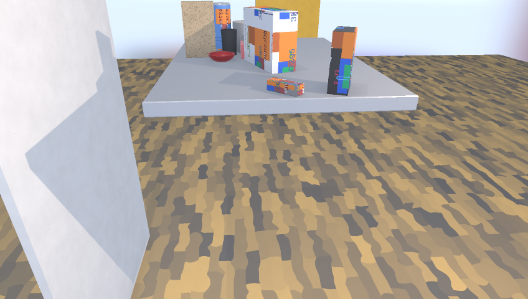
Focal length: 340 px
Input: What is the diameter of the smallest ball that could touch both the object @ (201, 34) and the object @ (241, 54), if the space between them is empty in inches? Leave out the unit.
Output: 2.7
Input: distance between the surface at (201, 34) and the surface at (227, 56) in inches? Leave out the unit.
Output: 4.2
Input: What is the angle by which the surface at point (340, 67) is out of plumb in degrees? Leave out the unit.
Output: 0
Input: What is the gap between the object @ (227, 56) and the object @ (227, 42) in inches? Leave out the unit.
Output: 0.9
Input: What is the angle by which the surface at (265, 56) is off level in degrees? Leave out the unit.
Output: 90
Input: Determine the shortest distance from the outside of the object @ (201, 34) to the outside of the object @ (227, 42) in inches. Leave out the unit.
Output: 0.8
